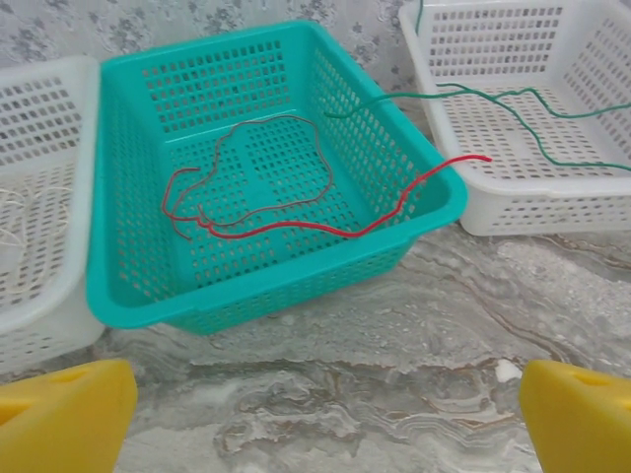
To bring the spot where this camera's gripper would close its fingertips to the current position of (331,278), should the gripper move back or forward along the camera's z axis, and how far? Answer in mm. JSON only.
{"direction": "forward", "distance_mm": 208}

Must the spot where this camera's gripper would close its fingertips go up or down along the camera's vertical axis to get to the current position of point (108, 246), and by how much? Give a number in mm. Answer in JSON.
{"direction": "up", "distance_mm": 28}

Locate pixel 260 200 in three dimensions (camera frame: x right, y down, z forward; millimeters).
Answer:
(-64, -39, 418)

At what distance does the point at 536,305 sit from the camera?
32.9 centimetres

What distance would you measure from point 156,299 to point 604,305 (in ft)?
1.214

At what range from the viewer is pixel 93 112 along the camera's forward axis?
0.348 m

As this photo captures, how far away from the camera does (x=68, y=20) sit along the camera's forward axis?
45.1 centimetres

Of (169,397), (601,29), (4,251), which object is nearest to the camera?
(169,397)

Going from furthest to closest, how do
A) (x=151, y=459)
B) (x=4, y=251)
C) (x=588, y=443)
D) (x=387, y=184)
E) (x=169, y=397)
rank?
(x=4, y=251), (x=387, y=184), (x=169, y=397), (x=151, y=459), (x=588, y=443)

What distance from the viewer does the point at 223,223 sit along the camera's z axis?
1.315 ft

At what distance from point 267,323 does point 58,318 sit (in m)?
0.151

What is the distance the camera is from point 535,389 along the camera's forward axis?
0.287ft

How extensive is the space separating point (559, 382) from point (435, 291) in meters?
0.271

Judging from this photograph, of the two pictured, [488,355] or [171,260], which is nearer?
[488,355]

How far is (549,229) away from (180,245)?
35.3 centimetres

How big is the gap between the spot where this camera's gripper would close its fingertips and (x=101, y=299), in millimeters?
191

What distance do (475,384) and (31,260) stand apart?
420mm

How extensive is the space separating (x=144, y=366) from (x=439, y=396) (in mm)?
233

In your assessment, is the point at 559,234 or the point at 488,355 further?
the point at 559,234

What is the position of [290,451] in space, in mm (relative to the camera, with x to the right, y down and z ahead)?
(-21, 150, 268)

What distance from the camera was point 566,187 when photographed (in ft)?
0.891

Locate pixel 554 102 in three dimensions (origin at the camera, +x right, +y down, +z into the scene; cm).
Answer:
(30.9, -17.7, 50.5)

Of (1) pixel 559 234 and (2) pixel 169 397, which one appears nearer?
(2) pixel 169 397

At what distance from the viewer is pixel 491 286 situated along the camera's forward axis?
344mm

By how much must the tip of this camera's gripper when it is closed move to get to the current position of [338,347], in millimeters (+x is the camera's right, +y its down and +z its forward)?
(14, 55, 222)

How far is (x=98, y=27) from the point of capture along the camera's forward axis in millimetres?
460

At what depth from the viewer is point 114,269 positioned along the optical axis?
0.839 feet
